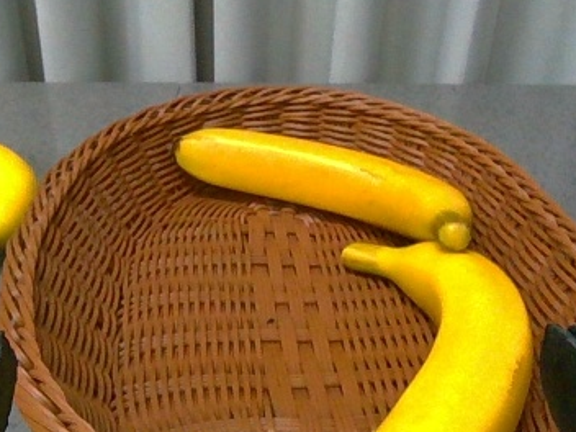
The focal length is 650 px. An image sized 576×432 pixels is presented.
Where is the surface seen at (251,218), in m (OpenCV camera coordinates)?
(-0.024, 0.001, 0.410)

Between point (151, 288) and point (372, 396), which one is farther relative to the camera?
point (151, 288)

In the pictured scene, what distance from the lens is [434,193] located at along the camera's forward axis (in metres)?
0.357

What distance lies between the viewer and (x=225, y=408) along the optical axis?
0.283 m

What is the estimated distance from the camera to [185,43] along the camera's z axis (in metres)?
0.633

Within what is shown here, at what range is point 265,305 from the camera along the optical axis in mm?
343

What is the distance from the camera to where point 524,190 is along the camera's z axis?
0.353 metres

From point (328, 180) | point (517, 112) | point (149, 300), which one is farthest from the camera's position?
point (517, 112)

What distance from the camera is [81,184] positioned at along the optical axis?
345 millimetres

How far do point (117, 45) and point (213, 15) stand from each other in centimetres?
11.0

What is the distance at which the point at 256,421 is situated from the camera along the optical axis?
278mm

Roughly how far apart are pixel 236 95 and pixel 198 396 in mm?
220

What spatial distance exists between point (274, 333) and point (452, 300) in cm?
8.6

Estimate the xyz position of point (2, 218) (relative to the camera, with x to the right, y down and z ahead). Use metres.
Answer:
(-0.165, 0.002, 0.360)

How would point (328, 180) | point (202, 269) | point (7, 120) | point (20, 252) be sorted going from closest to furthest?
point (20, 252)
point (202, 269)
point (328, 180)
point (7, 120)

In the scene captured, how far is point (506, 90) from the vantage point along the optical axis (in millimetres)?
672

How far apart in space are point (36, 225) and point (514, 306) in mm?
219

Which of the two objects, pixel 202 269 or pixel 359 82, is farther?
pixel 359 82

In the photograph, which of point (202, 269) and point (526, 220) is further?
point (202, 269)

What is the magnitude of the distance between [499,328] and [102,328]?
0.583 feet

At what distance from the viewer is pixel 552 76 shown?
0.706 m

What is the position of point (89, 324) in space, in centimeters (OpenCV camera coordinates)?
(-9.4, 5.2, 30.1)

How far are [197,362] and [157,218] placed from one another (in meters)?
0.123
